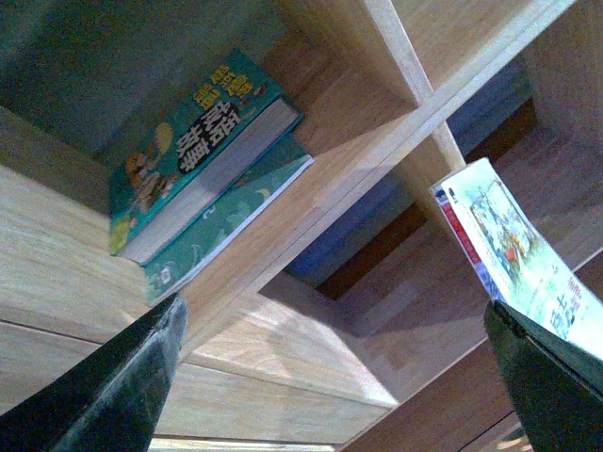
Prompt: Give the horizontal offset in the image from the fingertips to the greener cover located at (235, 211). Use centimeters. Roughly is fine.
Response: left: 8 centimetres

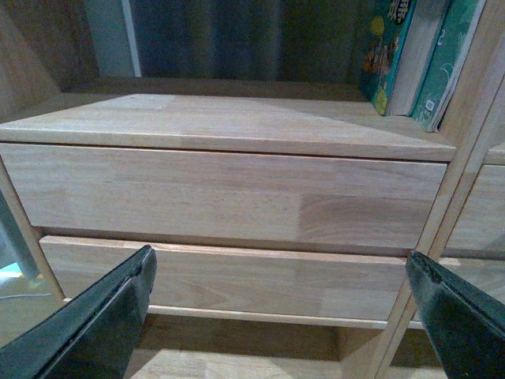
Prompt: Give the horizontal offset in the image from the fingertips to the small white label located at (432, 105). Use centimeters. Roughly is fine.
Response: right: 22 centimetres

